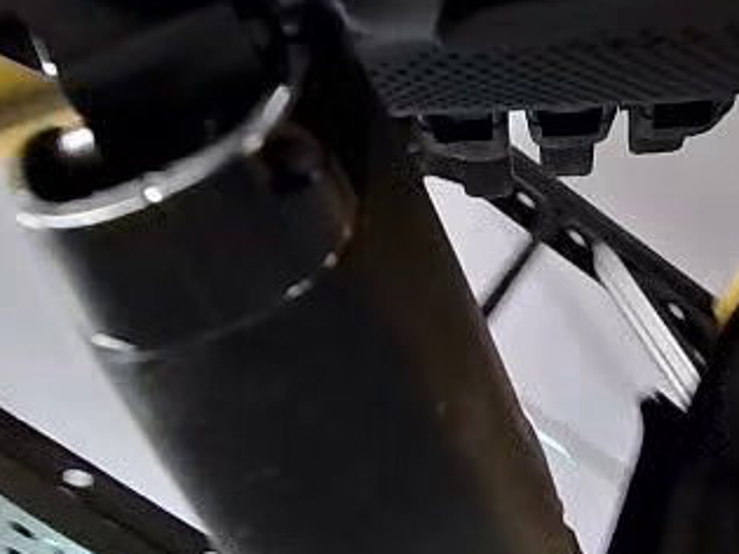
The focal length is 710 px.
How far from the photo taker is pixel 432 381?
5.7 centimetres

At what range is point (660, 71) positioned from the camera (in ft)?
0.217

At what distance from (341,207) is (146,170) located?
0.015 meters

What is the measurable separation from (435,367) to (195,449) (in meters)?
0.020

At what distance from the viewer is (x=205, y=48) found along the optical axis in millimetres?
52

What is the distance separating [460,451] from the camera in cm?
6.0

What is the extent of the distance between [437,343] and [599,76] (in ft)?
0.103

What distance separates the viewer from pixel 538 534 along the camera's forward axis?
0.066 m

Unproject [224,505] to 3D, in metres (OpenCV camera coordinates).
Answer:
(-0.012, 0.020, 0.062)

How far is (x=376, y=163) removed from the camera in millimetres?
55

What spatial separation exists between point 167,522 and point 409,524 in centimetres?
26.6

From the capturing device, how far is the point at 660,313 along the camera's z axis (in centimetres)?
52.1

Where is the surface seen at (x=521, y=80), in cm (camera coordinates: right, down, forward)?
(1.5, -1.9, 6.9)

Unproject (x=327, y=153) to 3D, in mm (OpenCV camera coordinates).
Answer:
(-3, -8, 52)

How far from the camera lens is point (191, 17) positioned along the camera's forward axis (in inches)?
2.04

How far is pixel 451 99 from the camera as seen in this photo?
0.076 metres
